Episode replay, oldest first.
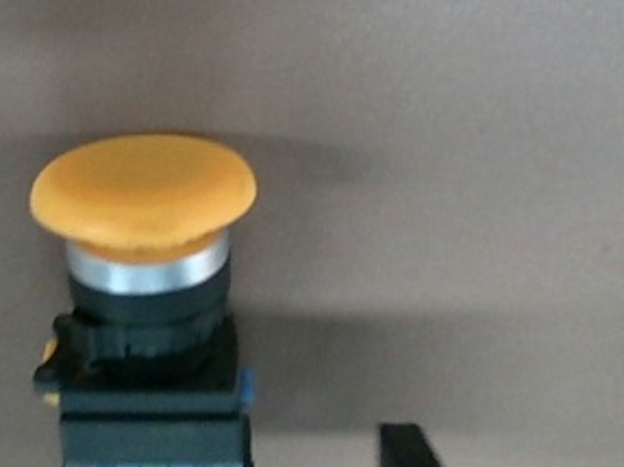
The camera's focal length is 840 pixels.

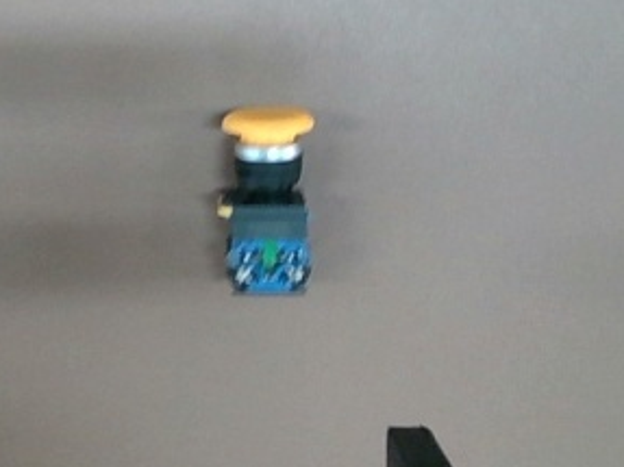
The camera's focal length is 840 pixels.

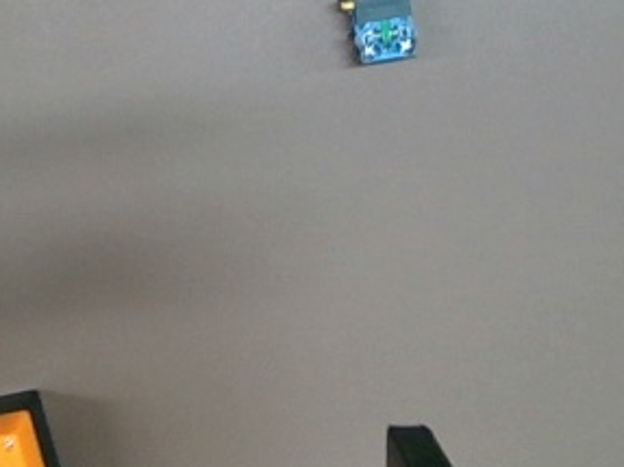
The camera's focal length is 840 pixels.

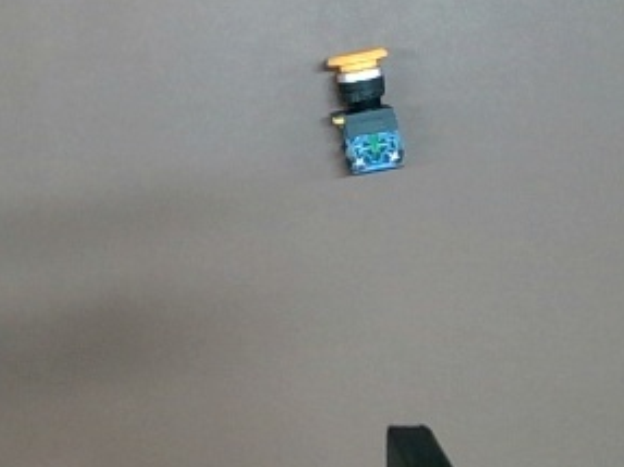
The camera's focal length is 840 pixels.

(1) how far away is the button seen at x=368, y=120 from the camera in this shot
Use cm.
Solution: It's about 54.0 cm away.
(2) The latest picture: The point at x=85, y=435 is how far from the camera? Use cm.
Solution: Its depth is about 58.7 cm.
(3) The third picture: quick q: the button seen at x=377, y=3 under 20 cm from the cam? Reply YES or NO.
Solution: NO
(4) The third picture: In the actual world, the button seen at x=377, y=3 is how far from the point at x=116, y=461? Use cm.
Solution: Around 35.1 cm.
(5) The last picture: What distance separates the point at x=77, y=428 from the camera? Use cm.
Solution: The point at x=77, y=428 sits about 58.5 cm away.
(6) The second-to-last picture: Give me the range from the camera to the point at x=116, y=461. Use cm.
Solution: Close to 58.3 cm.
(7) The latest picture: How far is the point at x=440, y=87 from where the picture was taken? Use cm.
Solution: 56.9 cm, roughly.
